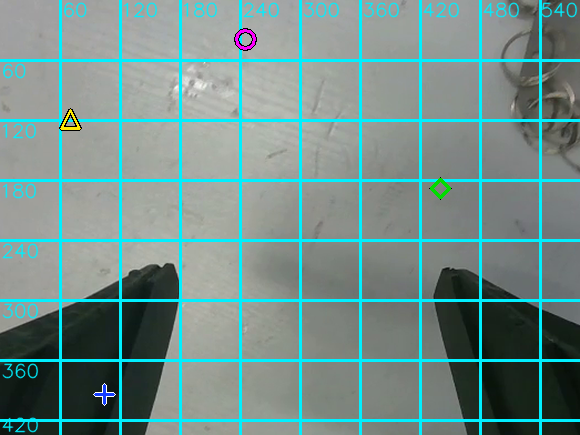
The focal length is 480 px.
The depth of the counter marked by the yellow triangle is 0.22 m.
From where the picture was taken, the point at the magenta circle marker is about 0.20 m away.
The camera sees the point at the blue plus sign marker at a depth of 0.10 m.
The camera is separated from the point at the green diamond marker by 0.20 m.
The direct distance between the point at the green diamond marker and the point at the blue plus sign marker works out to 0.15 m.
